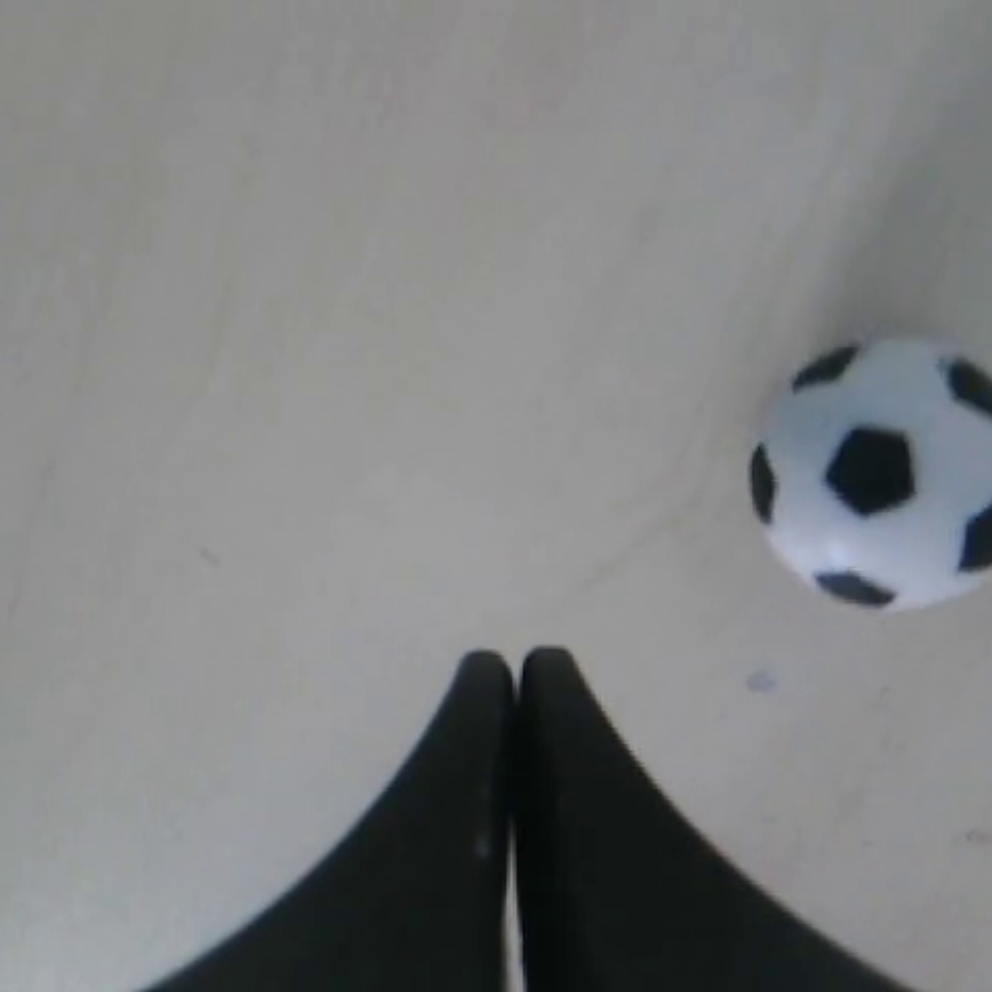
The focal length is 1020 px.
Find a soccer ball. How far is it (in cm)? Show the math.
Location: (885, 466)
Endpoints: (886, 342), (886, 608)
Span in the image = 608 − 342 = 266 px
Real span ≈ 3.4 cm
Distance from the camera = focal length × real span / span in the image = 1020 × 3.4 / 266 = 13.0 cm
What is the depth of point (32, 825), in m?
0.184
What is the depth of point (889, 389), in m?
0.125
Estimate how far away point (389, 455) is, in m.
0.158
